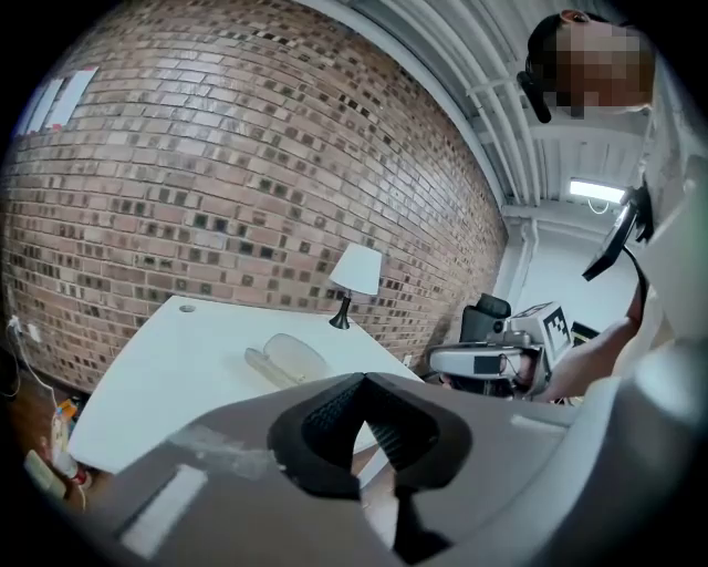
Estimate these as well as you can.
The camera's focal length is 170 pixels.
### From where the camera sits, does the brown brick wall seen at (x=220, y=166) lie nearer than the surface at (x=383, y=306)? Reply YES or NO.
YES

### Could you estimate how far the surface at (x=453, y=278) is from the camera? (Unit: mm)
roughly 1440 millimetres

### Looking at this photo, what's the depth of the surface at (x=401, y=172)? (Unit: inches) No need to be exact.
roughly 32 inches

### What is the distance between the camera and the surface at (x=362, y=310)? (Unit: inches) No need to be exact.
roughly 37 inches

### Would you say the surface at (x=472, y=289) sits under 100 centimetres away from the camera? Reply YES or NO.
NO

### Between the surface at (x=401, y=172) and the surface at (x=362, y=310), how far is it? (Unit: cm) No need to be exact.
roughly 82 centimetres

